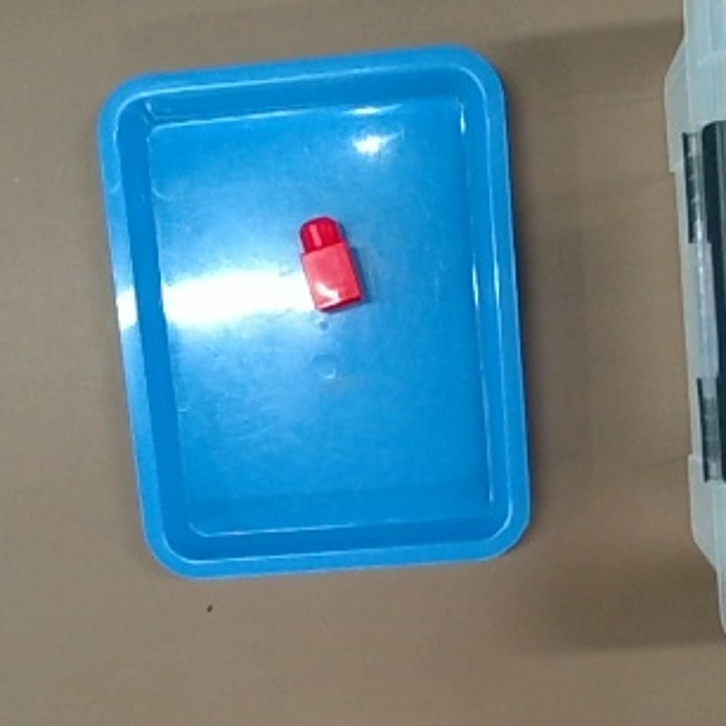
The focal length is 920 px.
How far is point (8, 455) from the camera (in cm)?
65.2
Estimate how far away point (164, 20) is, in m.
0.606
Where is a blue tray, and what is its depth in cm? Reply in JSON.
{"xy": [306, 438], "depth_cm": 64.5}
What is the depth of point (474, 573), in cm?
65.5
